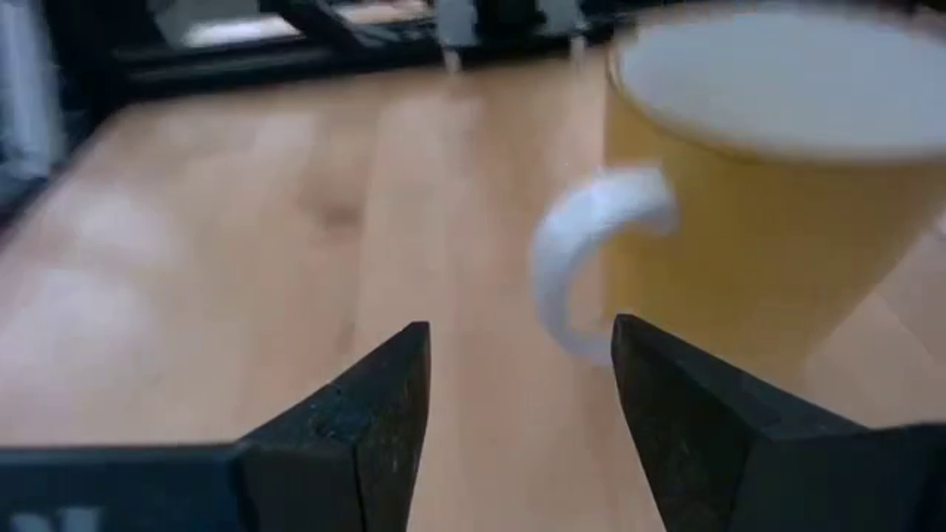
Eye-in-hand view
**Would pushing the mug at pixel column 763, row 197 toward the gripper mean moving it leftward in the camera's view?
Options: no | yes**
yes

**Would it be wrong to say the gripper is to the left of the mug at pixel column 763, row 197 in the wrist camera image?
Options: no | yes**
no

